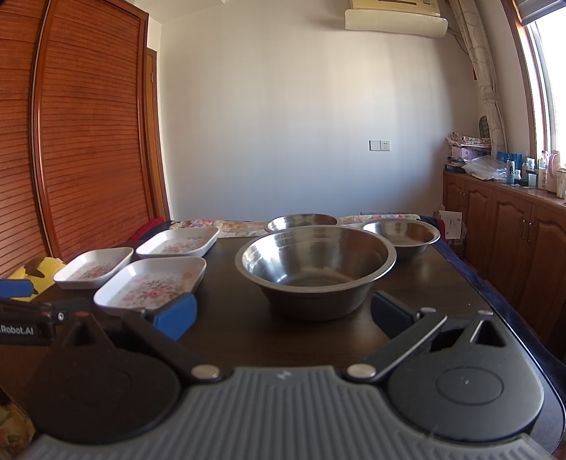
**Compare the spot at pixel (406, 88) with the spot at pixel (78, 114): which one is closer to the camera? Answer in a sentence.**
The closer one is the spot at pixel (78, 114).

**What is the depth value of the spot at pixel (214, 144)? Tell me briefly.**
About 2.18 m from the camera.

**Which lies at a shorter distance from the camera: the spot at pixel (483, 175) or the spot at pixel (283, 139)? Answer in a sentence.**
It's the spot at pixel (483, 175).

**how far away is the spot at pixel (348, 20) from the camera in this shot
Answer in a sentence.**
That's 1.57 m.

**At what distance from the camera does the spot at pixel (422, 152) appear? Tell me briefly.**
1.95 m from the camera.

